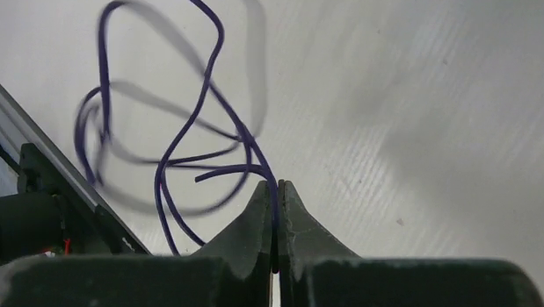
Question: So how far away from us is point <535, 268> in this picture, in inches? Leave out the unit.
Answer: 5.9

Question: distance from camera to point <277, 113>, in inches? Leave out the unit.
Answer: 8.6

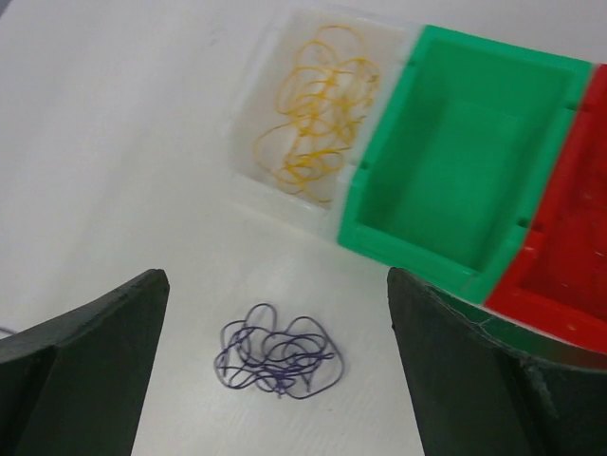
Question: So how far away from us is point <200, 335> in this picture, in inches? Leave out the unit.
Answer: 15.1

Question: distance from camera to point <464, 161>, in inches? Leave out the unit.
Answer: 14.6

